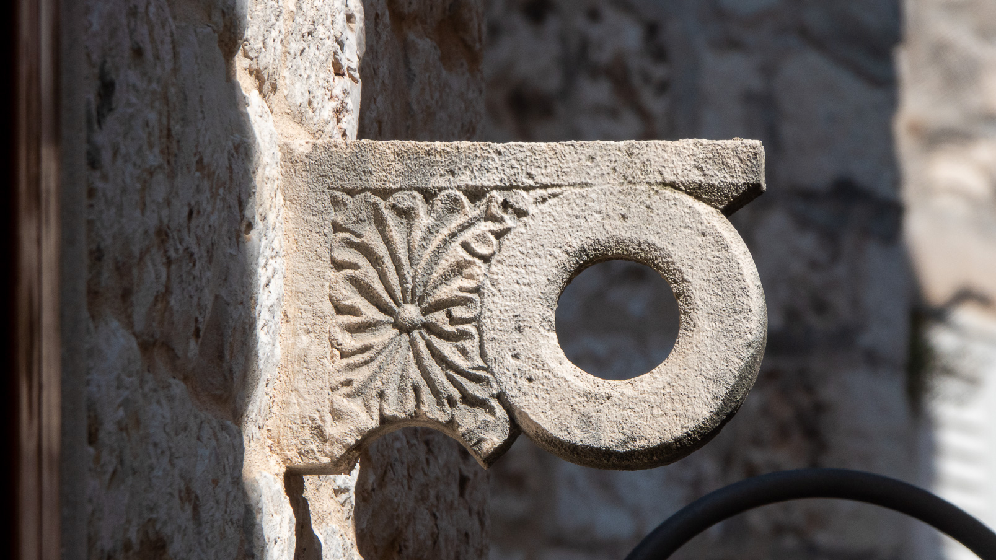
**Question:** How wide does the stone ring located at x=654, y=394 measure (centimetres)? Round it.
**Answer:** 19

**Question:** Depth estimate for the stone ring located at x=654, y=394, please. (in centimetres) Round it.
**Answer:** 90

